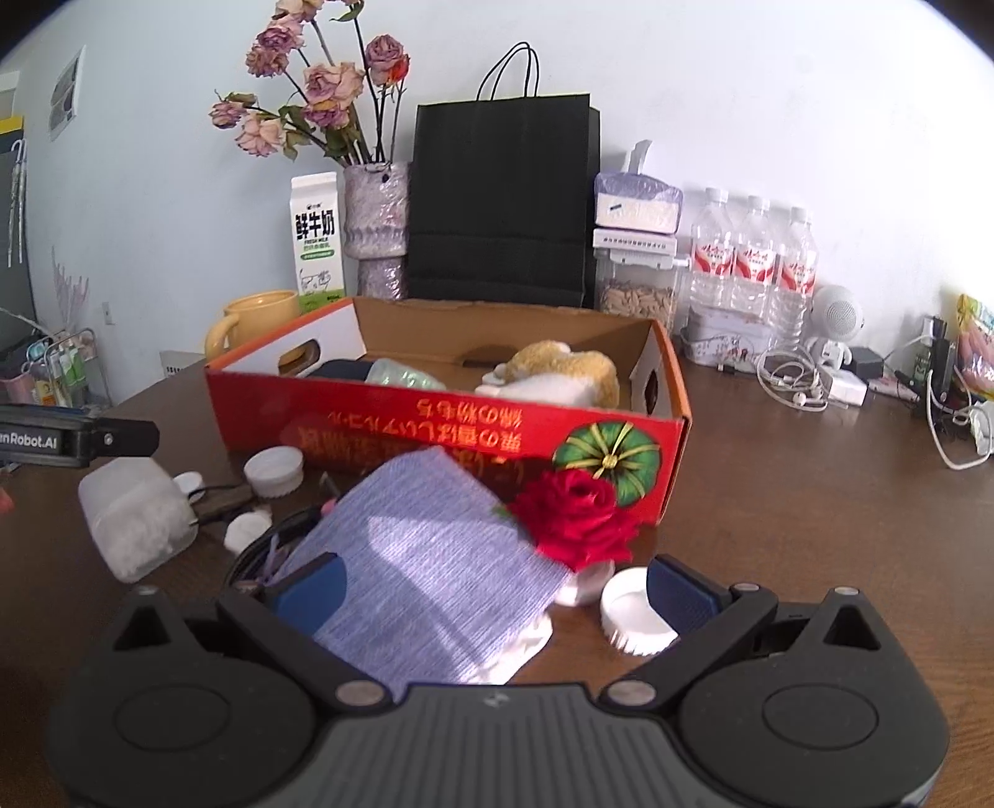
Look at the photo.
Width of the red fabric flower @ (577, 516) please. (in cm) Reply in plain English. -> A grasp on the red fabric flower @ (577, 516) requires a jaw opening of about 5.6 cm.
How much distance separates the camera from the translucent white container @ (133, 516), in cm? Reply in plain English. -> From the lens, the translucent white container @ (133, 516) is about 19.2 cm away.
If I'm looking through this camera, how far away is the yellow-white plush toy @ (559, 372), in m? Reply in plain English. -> The z-distance from the camera to the yellow-white plush toy @ (559, 372) is 0.323 m.
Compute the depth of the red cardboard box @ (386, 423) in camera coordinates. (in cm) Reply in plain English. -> Looking through the camera, the red cardboard box @ (386, 423) is about 26.7 cm away.
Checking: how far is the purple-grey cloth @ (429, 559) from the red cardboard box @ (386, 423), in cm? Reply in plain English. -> The purple-grey cloth @ (429, 559) and the red cardboard box @ (386, 423) sit about 10.8 cm from each other.
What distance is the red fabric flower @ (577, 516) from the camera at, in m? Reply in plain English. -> From the lens, the red fabric flower @ (577, 516) is about 0.204 m away.
